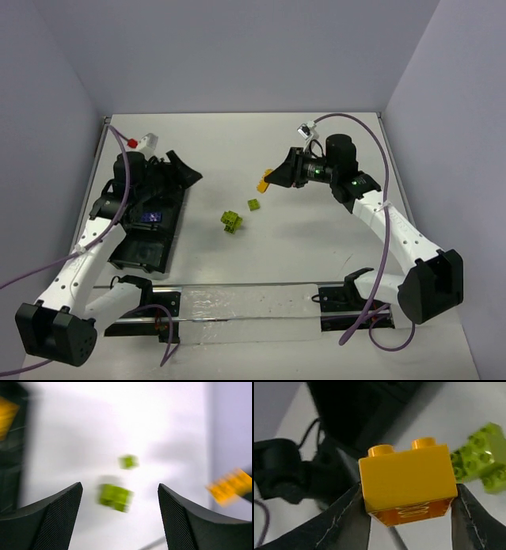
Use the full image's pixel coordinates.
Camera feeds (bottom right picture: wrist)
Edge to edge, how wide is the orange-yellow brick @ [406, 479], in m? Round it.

0.03 m.

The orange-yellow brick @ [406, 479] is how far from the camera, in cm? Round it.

12 cm.

